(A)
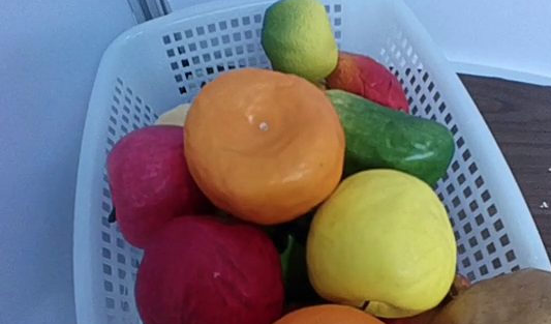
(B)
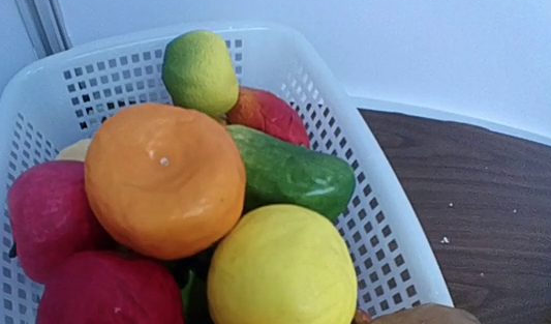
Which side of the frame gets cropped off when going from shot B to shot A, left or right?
Right.
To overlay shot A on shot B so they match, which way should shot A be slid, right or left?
Left.
